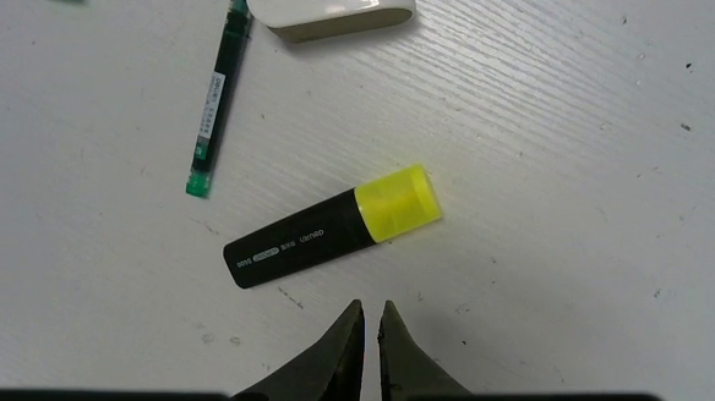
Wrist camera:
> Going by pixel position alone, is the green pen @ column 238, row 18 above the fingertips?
yes
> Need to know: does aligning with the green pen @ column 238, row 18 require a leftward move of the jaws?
yes
